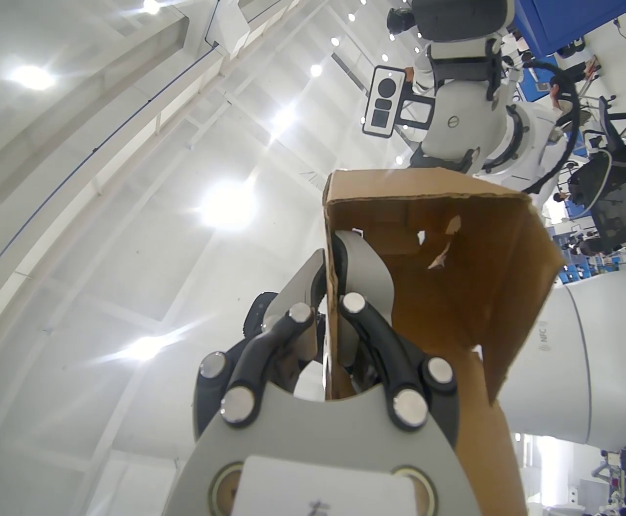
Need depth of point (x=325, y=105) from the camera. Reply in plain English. Depth: 4.70m.
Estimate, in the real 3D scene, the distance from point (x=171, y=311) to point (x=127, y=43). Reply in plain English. About 4.23m apart.
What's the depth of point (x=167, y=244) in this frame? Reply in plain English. Its depth is about 3.50m.
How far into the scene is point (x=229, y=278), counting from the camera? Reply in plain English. Roughly 3.76m.
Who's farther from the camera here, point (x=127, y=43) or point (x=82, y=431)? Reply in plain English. Point (x=127, y=43), by depth.
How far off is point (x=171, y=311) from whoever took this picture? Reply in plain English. It's about 3.43m away.
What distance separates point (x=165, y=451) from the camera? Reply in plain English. 3.14m.
